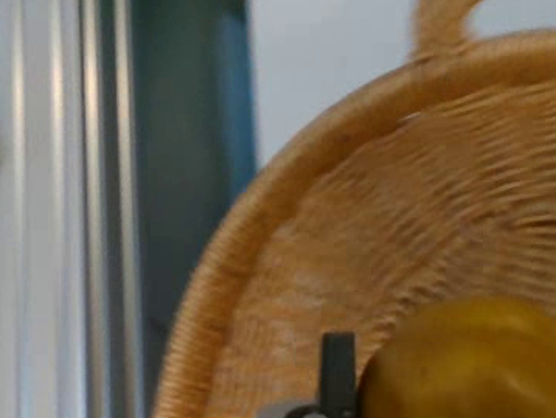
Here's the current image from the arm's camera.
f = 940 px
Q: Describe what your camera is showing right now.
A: A round woven wicker basket with a shiny yellow-brown rounded object in it sits on a pale surface, with metallic rails along the left and a dark gripper part at the bottom.
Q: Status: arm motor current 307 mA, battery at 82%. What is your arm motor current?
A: 307 mA
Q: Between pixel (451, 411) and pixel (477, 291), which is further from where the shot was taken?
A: pixel (477, 291)
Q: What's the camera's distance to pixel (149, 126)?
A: about 594 mm
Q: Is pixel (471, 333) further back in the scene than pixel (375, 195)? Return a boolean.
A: false
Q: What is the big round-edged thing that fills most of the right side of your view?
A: A woven wicker basket
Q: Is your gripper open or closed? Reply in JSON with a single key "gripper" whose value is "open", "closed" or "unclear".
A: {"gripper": "unclear"}
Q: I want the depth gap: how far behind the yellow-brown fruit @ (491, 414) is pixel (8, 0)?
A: about 431 mm
